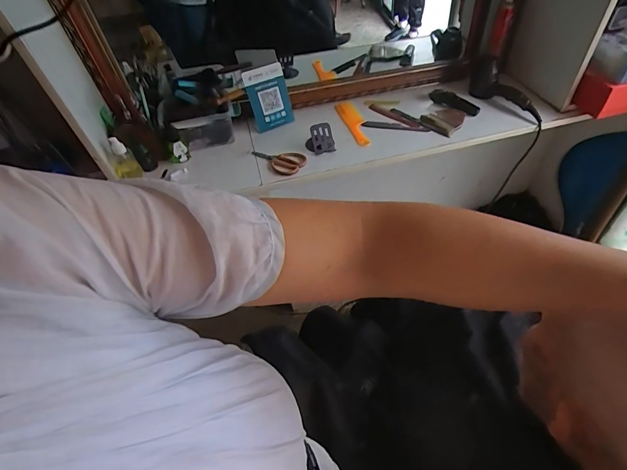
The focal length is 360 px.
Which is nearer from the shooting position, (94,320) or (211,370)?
(94,320)

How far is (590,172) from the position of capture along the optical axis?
1.365m

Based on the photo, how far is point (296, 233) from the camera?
0.782 ft

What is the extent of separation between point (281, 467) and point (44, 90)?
891mm

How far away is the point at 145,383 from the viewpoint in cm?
19.2

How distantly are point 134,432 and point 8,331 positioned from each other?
0.068 metres

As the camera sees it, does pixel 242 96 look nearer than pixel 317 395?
No

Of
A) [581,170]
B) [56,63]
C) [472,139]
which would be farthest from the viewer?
[581,170]

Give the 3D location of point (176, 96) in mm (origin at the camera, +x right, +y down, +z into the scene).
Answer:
(-358, -370, 1015)

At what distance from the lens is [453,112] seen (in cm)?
109.5

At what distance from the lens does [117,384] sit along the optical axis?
18.1cm

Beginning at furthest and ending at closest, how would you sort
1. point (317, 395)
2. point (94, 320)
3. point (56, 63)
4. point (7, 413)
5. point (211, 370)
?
1. point (56, 63)
2. point (317, 395)
3. point (211, 370)
4. point (94, 320)
5. point (7, 413)

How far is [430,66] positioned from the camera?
1151 mm

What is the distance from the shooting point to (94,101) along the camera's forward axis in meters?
0.958

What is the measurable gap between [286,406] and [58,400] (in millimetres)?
141

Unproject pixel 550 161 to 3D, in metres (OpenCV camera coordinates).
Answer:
(1.046, -0.323, 1.481)

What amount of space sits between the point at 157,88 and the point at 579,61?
1196 millimetres

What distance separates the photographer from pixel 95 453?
16.3 centimetres

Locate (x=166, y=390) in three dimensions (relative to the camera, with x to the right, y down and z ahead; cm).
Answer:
(-7.5, 8.1, 19.8)

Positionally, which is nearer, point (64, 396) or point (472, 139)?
point (64, 396)

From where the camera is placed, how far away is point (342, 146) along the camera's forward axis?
1019mm

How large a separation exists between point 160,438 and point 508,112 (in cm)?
118.3

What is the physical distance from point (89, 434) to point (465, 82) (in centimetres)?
126.9
